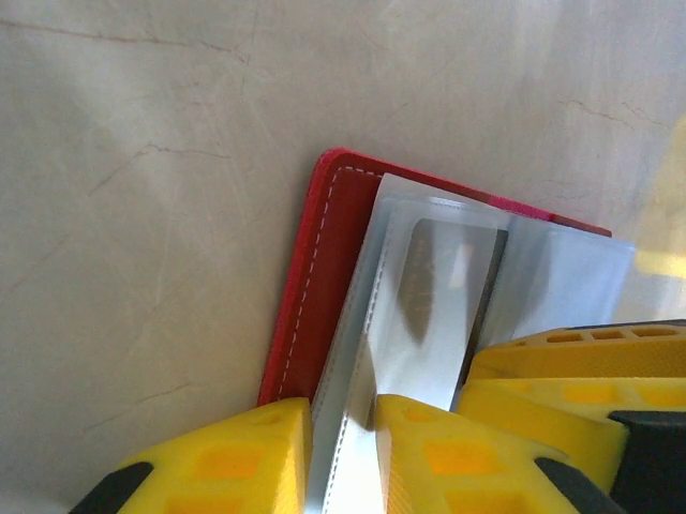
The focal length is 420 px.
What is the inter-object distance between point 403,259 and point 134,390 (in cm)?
5.7

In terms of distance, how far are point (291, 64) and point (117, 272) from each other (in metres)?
0.044

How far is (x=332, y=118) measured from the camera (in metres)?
0.080

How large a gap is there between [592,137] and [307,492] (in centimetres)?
15.4

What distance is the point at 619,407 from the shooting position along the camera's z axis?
0.082 meters

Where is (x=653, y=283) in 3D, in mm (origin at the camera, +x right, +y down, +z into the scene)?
(205, 16, 270)

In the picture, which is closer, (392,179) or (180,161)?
(180,161)

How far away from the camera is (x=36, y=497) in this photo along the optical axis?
6.4cm

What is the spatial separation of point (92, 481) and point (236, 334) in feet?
0.107

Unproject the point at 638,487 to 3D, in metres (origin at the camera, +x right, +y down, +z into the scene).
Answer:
(0.050, 0.038, 0.070)

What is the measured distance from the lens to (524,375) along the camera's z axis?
0.122m

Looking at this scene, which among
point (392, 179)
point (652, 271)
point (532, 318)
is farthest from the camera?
point (652, 271)

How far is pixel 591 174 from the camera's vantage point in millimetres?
163

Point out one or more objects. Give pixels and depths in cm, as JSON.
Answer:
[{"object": "red cover", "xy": [313, 278], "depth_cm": 8.3}]

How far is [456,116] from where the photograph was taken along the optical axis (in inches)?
4.05

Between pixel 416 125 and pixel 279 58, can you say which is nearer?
pixel 279 58

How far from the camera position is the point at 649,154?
20.0 cm

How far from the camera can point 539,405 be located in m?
0.084
